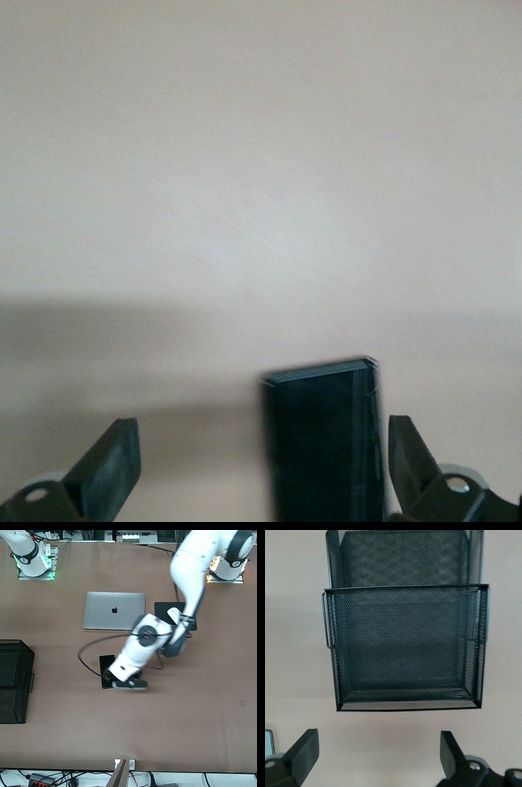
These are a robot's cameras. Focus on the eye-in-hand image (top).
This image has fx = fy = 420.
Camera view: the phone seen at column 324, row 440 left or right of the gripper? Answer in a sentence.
Relative to the gripper, the phone seen at column 324, row 440 is on the right.
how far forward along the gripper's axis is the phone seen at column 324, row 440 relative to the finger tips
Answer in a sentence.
For the fingertips to be even with the phone seen at column 324, row 440, the arm must advance 84 mm.
